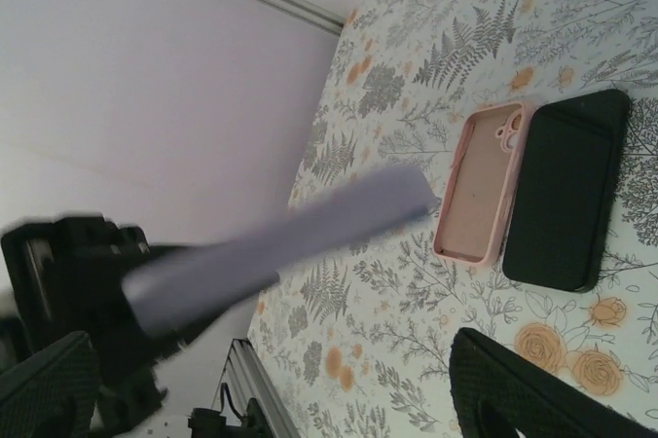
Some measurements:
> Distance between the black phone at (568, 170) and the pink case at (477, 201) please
About 8.9 centimetres apart.
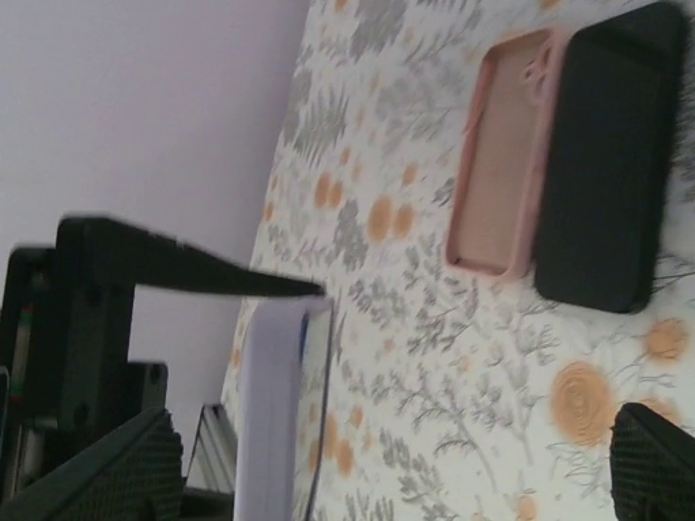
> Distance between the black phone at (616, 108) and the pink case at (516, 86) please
About 9.2 centimetres apart.
